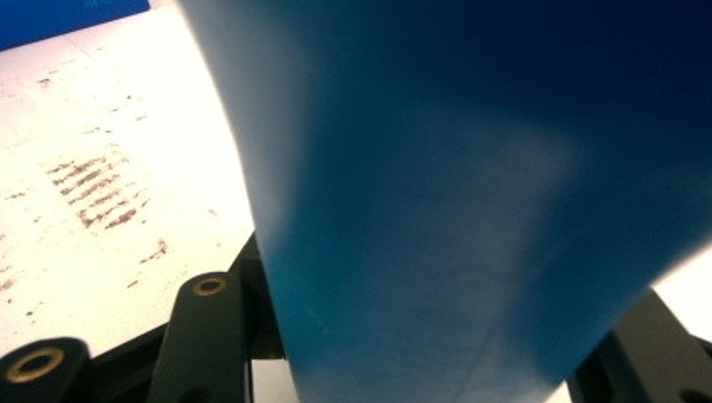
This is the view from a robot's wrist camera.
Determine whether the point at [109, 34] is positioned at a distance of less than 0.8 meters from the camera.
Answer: Yes.
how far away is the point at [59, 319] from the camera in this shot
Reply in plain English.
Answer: Relative to the camera, the point at [59, 319] sits at a depth of 0.159 meters.
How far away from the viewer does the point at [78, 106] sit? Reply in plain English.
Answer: The z-distance from the camera to the point at [78, 106] is 0.265 meters.
